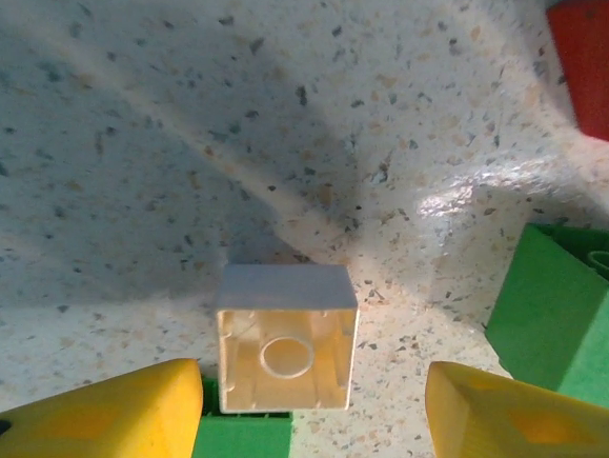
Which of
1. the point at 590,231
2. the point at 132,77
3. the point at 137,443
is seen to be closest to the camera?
the point at 137,443

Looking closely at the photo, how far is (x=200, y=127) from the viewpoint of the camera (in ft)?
0.310

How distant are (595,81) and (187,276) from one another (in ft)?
0.347

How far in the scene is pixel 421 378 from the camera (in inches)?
5.12

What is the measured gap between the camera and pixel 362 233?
108 mm

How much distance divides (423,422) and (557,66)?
0.375 feet

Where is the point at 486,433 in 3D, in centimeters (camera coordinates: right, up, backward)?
(2.8, -3.1, -6.2)

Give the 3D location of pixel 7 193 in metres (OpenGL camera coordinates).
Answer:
(-0.071, 0.009, -0.098)

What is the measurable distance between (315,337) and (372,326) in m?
0.030

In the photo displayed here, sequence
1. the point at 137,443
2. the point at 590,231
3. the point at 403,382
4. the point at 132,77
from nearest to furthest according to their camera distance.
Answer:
the point at 137,443 → the point at 132,77 → the point at 590,231 → the point at 403,382

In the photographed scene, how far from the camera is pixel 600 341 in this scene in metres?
0.087

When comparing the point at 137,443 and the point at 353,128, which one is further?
the point at 353,128

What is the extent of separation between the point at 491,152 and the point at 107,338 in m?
0.116

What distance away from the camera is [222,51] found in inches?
3.47

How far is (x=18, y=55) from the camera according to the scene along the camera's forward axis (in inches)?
3.39

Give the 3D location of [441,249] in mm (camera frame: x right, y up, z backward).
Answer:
(37, -5, -111)

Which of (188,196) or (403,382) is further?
(403,382)

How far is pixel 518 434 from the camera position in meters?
0.060

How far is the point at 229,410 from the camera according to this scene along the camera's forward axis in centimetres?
10.0

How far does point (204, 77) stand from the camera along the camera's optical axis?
3.54 inches

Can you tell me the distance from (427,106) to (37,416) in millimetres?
97

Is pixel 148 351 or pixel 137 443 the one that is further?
pixel 148 351
